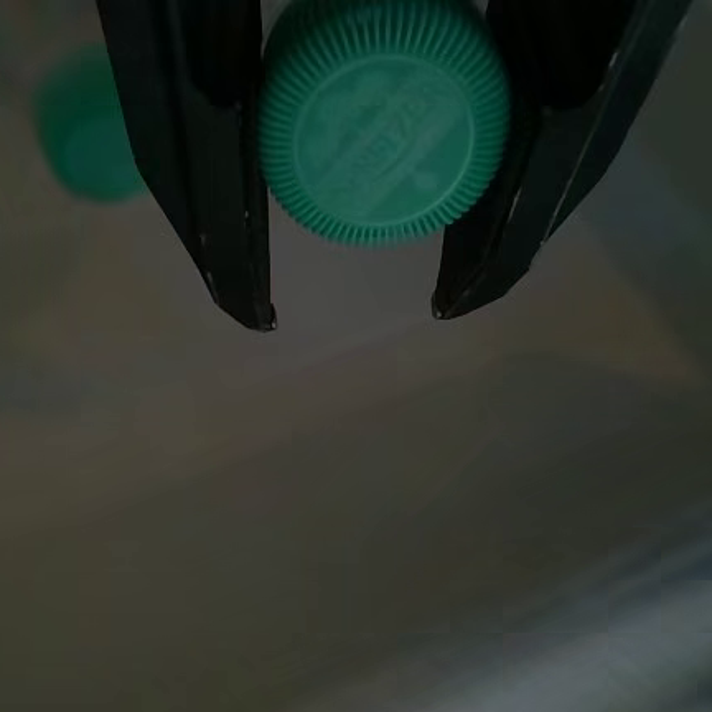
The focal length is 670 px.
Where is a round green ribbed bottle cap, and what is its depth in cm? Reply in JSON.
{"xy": [384, 91], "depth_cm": 6.8}
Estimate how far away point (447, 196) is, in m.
0.075
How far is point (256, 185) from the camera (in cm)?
7.7
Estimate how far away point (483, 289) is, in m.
0.091
